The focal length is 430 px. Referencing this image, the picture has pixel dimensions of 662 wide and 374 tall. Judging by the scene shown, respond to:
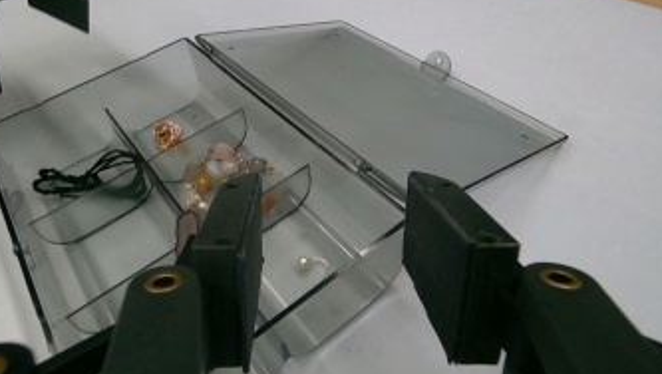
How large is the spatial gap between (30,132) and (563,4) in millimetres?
372

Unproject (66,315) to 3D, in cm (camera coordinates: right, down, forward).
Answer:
(-10.4, 5.0, 16.2)

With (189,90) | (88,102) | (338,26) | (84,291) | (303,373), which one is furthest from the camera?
(338,26)

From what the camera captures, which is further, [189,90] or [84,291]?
[189,90]

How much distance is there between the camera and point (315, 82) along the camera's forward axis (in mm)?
285

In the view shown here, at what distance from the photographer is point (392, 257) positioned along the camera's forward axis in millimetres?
166

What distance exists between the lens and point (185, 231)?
0.571 ft

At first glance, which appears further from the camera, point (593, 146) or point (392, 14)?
point (392, 14)

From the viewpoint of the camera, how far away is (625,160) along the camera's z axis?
232mm

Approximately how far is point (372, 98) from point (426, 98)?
1.29 inches

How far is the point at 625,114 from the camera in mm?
254

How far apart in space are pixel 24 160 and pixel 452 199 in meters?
0.238

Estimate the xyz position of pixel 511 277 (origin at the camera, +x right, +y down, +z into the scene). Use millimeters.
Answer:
(29, 15, 73)

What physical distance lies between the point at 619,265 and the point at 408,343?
97 millimetres

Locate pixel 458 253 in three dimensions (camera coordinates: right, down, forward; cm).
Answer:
(2.1, 1.1, 7.4)

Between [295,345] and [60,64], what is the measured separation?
0.304m

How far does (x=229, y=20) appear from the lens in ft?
1.162

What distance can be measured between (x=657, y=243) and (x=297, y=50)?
0.234 meters

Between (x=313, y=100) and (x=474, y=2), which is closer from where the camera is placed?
(x=313, y=100)

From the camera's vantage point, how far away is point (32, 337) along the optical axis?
17.9 cm

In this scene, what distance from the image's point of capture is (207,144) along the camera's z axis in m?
0.227

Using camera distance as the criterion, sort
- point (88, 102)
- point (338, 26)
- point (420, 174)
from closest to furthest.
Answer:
point (420, 174) → point (88, 102) → point (338, 26)

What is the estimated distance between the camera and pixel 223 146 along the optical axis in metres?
0.226
